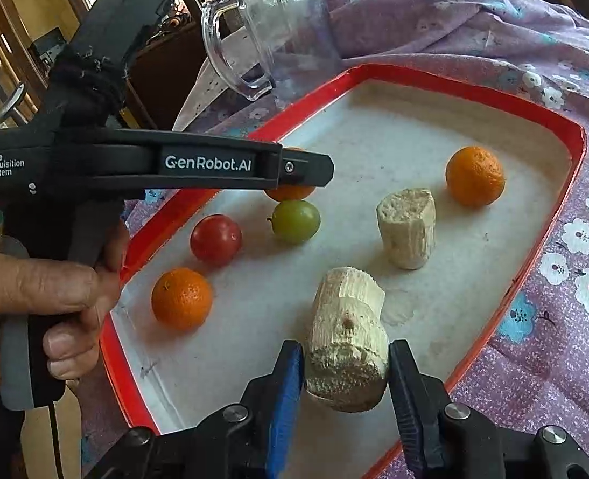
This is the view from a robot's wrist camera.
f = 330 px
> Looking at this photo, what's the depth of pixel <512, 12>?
278 mm
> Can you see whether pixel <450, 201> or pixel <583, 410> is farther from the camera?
Pixel <450, 201>
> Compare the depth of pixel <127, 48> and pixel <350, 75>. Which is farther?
Pixel <350, 75>
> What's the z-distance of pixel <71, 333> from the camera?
117 mm
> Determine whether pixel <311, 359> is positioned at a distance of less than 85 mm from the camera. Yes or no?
No
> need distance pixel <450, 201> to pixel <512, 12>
337 mm
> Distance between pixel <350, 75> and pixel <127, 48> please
226 mm
